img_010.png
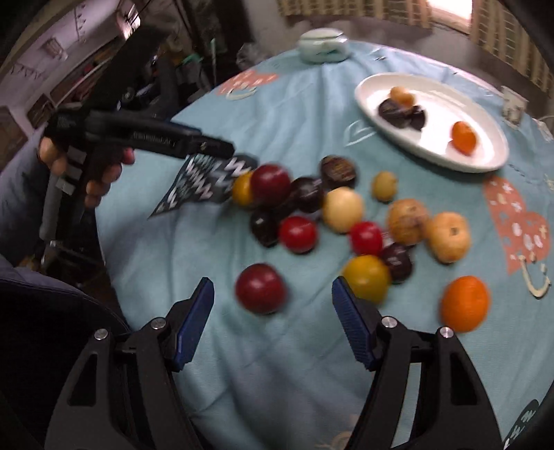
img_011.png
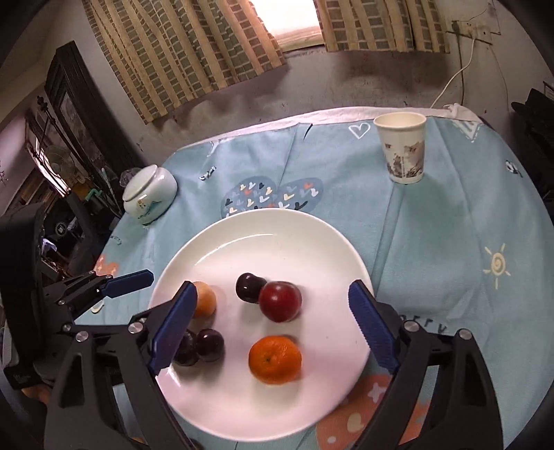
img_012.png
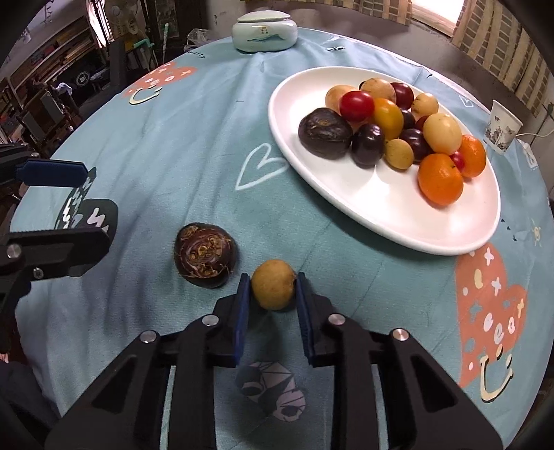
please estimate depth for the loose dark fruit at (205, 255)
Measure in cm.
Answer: Its depth is about 12.2 cm.
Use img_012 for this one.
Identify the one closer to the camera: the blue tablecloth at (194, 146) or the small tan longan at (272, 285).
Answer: The closer one is the small tan longan.
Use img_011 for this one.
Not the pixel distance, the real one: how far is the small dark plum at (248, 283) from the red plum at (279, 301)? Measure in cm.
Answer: Close to 4.3 cm.
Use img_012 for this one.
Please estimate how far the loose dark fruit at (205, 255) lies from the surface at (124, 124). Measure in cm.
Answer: They're about 25.8 cm apart.
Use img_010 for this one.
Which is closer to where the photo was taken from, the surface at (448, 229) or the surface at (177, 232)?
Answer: Closer: the surface at (448, 229)
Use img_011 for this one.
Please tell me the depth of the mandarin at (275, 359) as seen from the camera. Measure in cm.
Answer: Around 14.1 cm.
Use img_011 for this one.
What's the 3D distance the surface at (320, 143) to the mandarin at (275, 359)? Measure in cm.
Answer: I get 34.1 cm.
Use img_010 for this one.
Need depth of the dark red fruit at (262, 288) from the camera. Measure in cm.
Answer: It's about 14.6 cm away.
